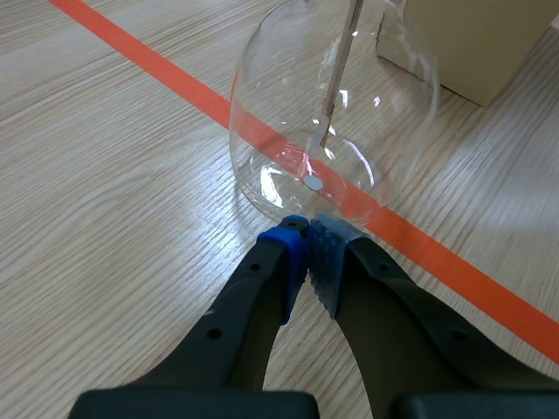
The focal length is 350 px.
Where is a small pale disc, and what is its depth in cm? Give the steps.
Location: (314, 183)
Endpoints: (305, 175), (320, 190)
Size in pixels = sqrt((320 - 305)**2 + (190 - 175)**2) = 21 px
Actual size ~ 1.4 cm
Distance from the camera = focal length * actual size / size in pixels = 350 * 1.4 / 21 = 23.3 cm
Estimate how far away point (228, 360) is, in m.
0.072
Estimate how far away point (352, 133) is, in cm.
24.8
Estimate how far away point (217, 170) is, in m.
0.199
